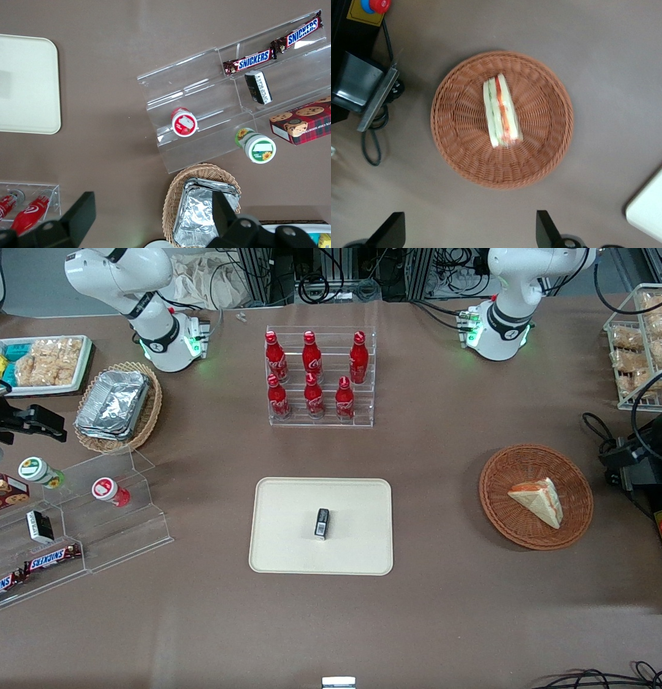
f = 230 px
The estimated depth of the reddish-brown wicker basket at <460, 156> from the camera is 52.0 centimeters.
The spot at pixel <336, 4> is at a depth of 35.8 centimeters.
Of the two, the sandwich at <501, 111> and the spot at pixel <470, 186>, the farther is the spot at pixel <470, 186>.
The segment joining the reddish-brown wicker basket at <460, 156> and the sandwich at <501, 111> has a length of 16.6 centimeters.
